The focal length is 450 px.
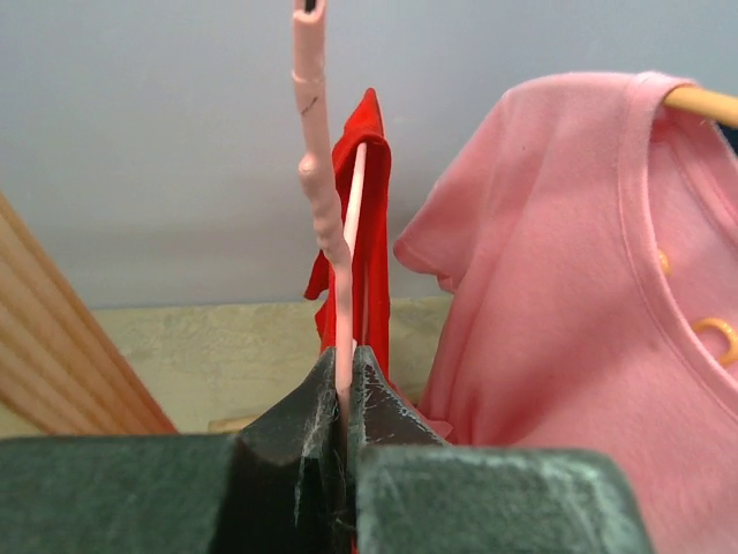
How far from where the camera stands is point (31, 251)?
0.132 m

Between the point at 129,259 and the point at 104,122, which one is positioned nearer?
the point at 104,122

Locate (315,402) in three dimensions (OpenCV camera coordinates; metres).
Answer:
(-0.013, 0.026, 0.096)

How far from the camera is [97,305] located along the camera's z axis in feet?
2.080

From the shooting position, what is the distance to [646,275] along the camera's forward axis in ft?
0.701

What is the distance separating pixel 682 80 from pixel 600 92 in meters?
0.035

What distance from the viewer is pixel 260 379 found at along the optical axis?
0.597 m

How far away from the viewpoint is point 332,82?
42.4 cm

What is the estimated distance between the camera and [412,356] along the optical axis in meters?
0.639

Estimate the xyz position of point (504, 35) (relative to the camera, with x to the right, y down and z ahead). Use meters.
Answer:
(0.118, -0.223, 0.405)

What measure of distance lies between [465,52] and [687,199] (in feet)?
0.926

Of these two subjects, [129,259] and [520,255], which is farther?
[129,259]

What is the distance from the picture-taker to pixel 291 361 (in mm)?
616

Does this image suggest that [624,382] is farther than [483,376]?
No

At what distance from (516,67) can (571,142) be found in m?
0.240

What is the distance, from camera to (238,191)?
0.512 metres

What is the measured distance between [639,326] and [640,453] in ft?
0.236
